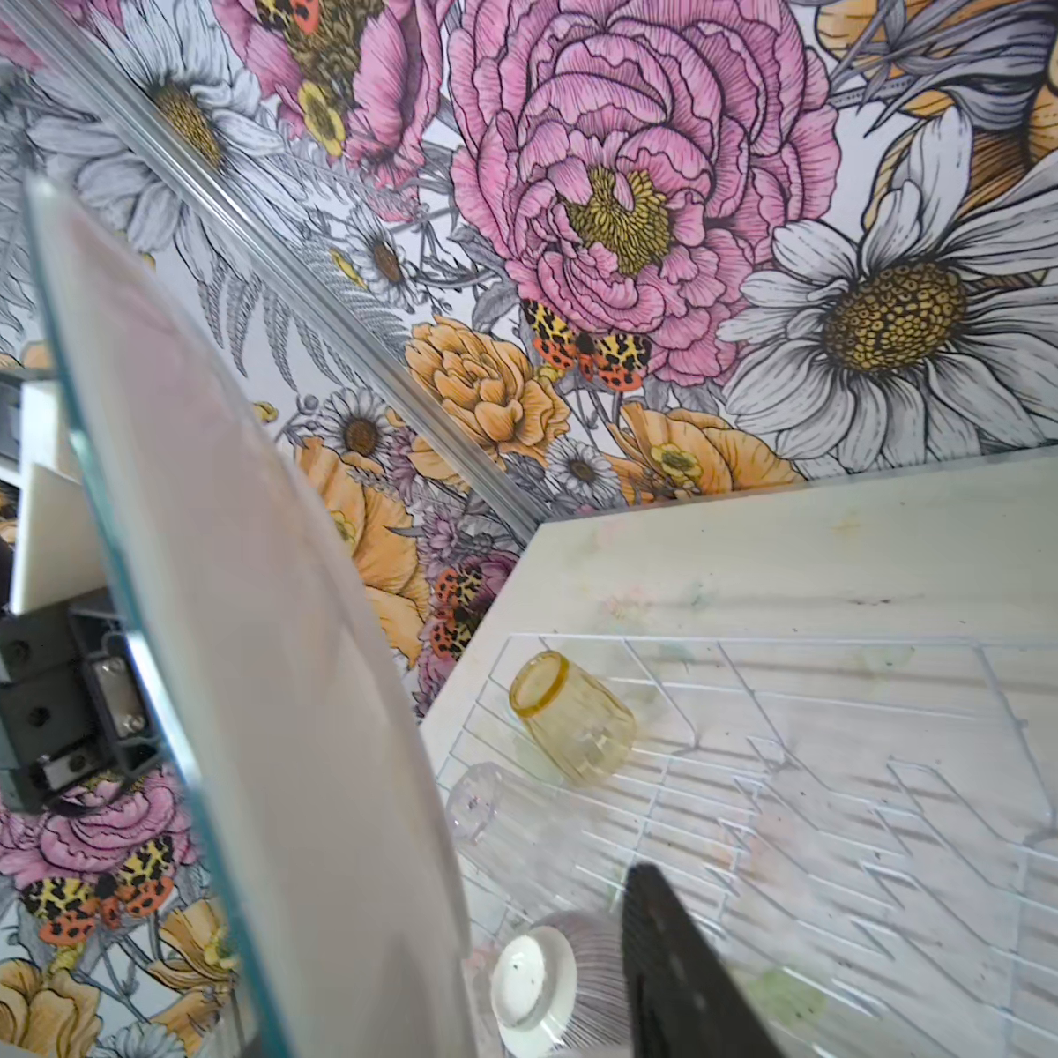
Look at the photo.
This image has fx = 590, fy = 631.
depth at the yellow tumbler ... 49.5 cm
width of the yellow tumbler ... 7.4 cm
